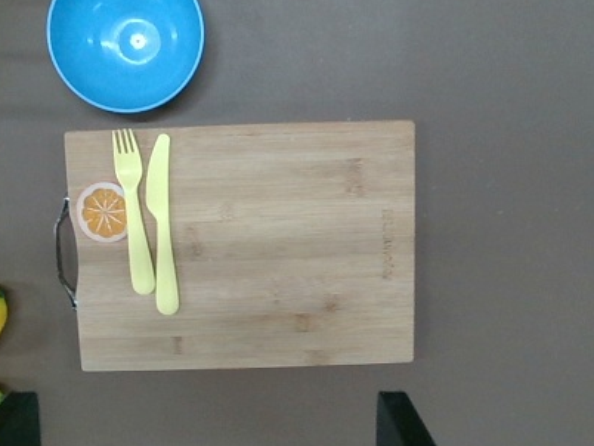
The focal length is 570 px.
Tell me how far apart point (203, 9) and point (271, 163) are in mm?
157

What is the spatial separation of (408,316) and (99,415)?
32.6 centimetres

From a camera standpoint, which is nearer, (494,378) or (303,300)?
(303,300)

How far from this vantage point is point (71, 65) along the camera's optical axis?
0.476 metres

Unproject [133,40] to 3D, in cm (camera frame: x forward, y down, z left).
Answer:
(50.2, -16.6, 14.9)

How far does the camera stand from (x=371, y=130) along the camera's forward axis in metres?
0.538

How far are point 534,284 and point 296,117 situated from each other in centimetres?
28.9

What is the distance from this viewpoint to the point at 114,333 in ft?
1.806

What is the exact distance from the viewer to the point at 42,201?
535 millimetres

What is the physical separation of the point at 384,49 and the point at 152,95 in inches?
8.69

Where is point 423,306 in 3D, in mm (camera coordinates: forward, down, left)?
(587, 82, -124)

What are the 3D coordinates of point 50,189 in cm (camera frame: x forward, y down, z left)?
(53.4, -3.2, 23.8)

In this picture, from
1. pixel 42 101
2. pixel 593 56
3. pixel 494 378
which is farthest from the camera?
pixel 494 378

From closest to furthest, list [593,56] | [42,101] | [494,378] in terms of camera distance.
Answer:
[42,101]
[593,56]
[494,378]

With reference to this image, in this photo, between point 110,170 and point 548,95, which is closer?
point 110,170

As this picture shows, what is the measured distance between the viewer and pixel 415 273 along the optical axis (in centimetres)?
58.0

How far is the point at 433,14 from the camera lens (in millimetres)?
537

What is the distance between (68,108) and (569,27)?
1.575 ft

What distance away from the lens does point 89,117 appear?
525 millimetres

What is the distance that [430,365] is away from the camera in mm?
598

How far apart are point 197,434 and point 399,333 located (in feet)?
0.755

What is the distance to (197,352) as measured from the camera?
56.1 cm
